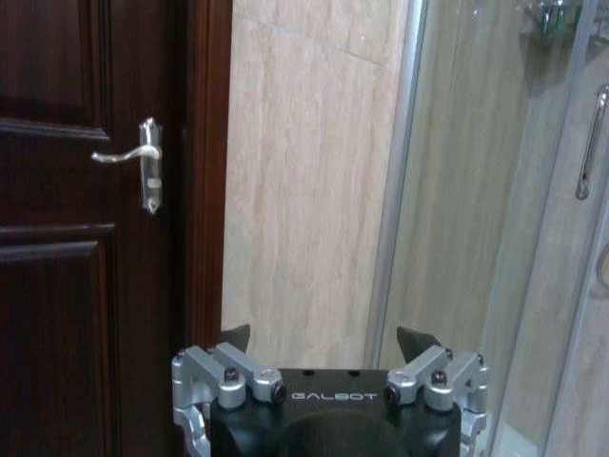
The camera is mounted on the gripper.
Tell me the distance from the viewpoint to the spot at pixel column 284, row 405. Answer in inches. It's 5.0 in away.
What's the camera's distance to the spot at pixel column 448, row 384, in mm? Depth: 126 mm.
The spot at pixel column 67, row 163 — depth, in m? Around 0.548 m.
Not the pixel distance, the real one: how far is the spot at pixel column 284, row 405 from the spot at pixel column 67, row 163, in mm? It's about 615 mm.
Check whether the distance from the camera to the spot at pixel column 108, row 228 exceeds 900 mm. Nope.
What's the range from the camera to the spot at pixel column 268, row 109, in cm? The camera is 64.3 cm from the spot at pixel column 268, row 109.
